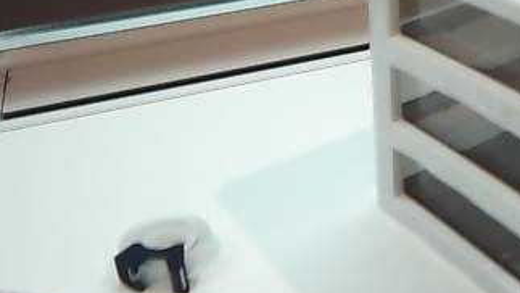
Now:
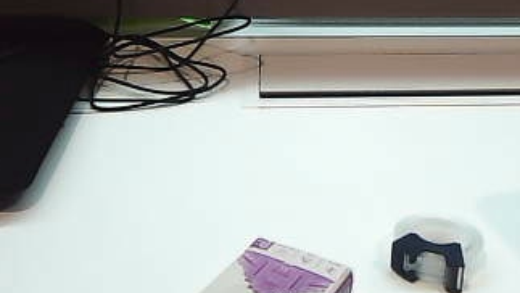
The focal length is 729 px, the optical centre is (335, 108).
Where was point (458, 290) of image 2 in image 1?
[185, 290]
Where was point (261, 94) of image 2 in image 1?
[3, 115]
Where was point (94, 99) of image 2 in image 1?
out of view
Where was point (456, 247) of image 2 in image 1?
[178, 248]
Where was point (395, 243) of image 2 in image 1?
[117, 258]
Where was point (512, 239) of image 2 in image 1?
[248, 223]
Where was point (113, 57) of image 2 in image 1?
out of view
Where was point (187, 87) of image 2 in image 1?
out of view
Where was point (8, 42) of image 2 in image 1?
out of view
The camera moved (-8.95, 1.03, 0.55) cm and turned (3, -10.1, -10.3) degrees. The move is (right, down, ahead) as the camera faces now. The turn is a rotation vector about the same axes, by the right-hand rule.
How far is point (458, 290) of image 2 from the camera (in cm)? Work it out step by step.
Match in image 1: (185, 290)
Lens distortion: small
Corrected for the turn = (185, 290) rotated by (-3, 10.1, 10.3) degrees = (281, 308)
Parallax in x = 281 - 458 = -177 px
Pixels from centre = 281 - 335 = -54 px
Depth = (focal length * move right - pixels from centre * move ahead) / parallax = (729 * (-8.95) - (-54) * 0.55) / (-177) = (-6524.55 - (-29.7)) / (-177) = -6494.85 / (-177) = 36.7 cm
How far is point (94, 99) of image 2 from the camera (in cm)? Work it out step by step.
Match in image 1: out of view, so can't triangulate
Depth by eye: about 55.8 cm
